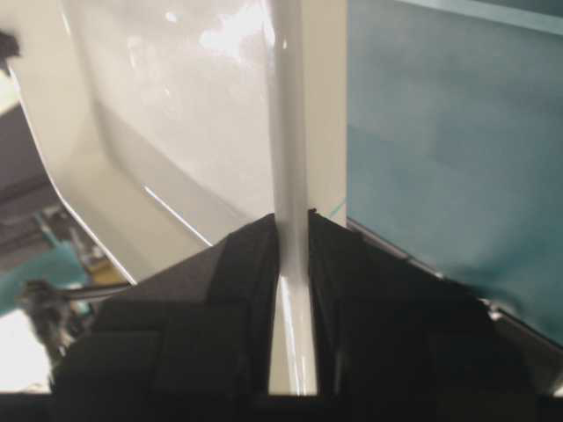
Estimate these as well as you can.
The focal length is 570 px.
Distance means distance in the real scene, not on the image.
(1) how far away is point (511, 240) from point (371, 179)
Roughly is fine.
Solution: 8 inches
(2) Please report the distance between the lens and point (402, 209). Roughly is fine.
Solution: 26 inches
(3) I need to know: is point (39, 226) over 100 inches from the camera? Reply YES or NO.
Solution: YES
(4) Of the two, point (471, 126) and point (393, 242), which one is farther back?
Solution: point (393, 242)
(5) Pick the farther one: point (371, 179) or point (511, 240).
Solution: point (371, 179)
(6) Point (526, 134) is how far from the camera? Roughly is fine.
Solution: 19 inches
